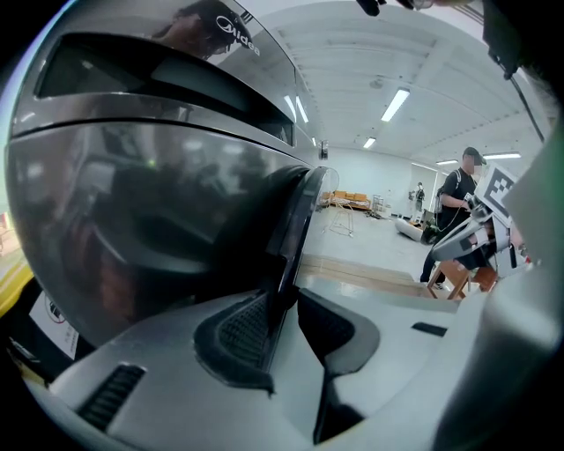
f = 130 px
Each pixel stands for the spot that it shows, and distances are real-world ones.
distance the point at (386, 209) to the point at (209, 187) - 6.24 metres
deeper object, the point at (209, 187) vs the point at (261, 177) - The point at (261, 177)
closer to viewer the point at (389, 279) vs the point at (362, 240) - The point at (389, 279)
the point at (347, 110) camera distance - 2.39 metres
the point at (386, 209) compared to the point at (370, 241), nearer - The point at (370, 241)
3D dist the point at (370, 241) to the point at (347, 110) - 3.10 metres
